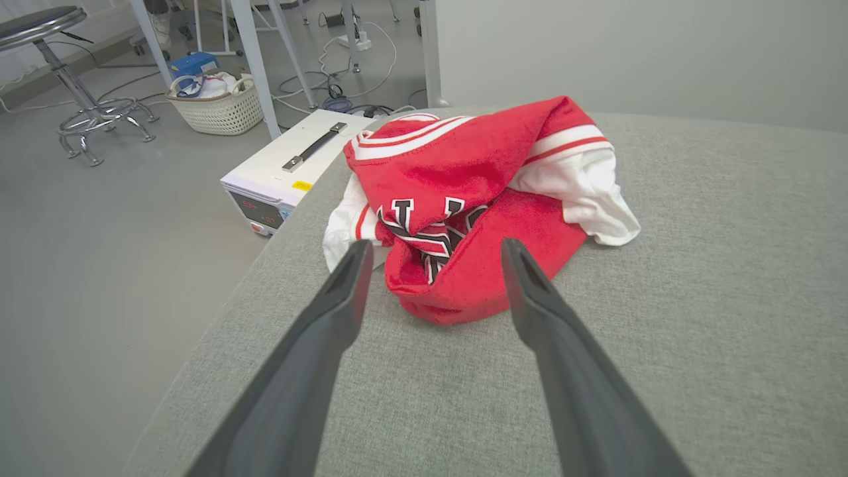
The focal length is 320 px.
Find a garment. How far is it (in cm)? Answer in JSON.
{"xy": [464, 199], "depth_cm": 20.2}
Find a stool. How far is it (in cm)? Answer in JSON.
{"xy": [67, 73], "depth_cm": 103.4}
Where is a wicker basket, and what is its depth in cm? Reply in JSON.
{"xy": [215, 102], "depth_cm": 107.3}
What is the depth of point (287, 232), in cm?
30.0
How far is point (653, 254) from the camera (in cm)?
21.7
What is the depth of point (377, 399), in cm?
18.2
